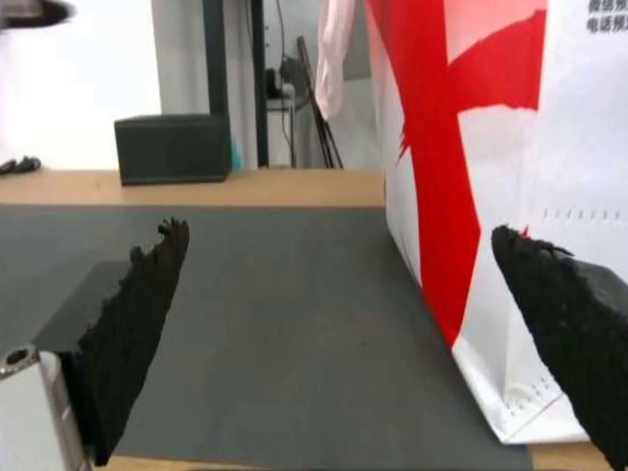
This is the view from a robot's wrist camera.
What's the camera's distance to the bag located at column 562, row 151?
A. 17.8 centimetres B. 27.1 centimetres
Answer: A.
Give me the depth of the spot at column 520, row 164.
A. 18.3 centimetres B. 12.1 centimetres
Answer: A.
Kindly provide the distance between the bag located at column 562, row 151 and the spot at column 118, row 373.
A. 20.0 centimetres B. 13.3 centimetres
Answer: A.
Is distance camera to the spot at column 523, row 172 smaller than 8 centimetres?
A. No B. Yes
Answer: A.
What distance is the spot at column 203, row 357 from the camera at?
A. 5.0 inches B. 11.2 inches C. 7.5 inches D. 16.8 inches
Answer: B.
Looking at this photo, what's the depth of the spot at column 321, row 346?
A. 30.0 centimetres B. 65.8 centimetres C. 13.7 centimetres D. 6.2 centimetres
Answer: A.
